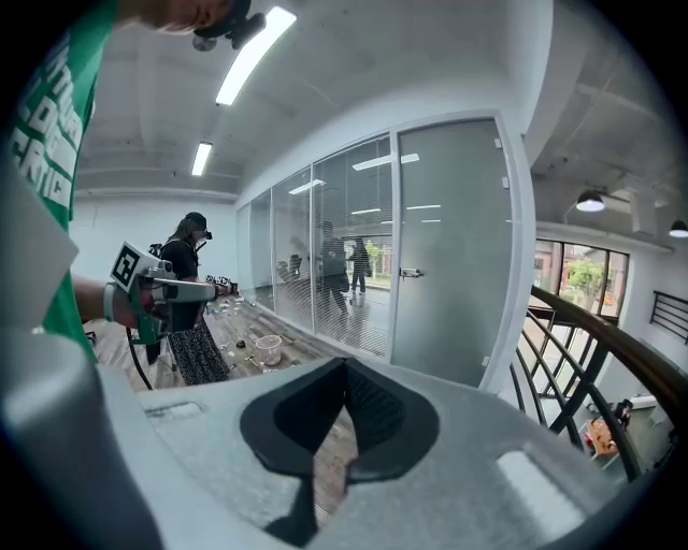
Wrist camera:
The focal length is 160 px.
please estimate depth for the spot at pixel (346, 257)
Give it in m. 1.656 m.
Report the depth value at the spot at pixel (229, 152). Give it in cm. 262.1 cm.
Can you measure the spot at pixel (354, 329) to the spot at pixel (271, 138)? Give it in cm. 358.2 cm.
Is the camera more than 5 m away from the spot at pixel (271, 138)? No.
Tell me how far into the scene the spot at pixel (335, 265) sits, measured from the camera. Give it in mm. 1754 mm.
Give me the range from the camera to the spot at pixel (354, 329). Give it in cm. 171.4 cm.
